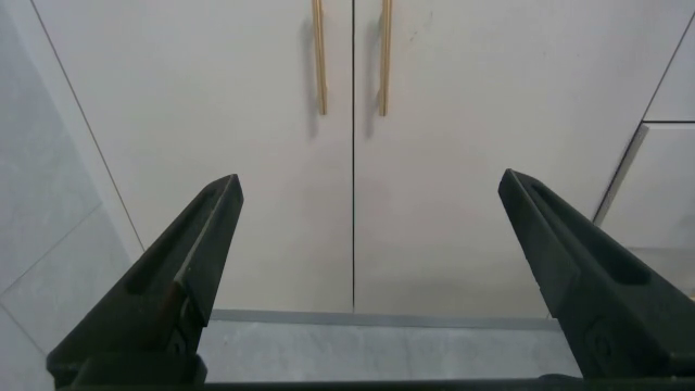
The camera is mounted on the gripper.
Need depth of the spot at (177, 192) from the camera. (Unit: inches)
23.0
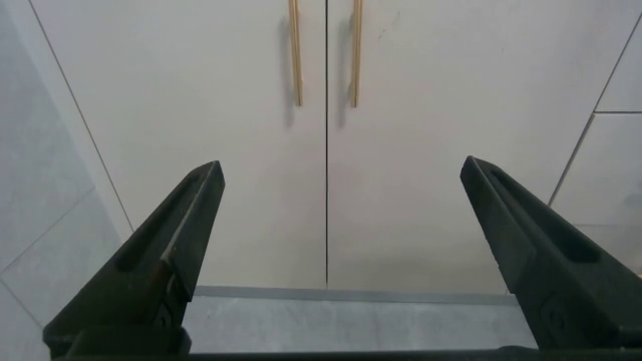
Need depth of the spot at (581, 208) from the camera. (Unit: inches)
23.6
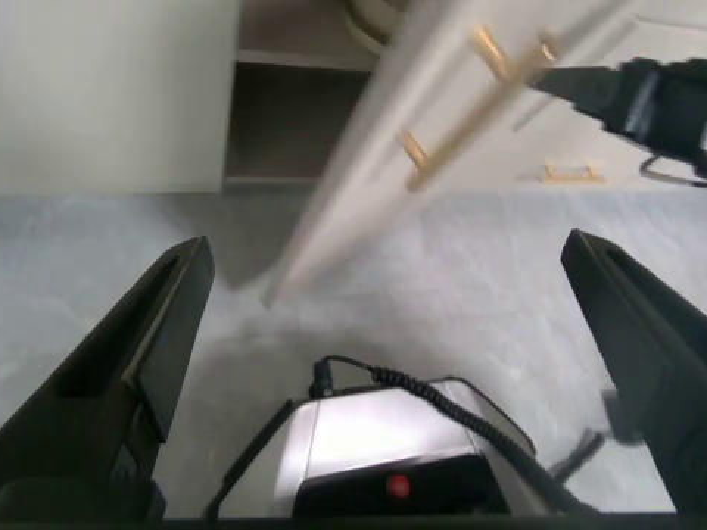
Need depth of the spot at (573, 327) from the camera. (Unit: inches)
40.6
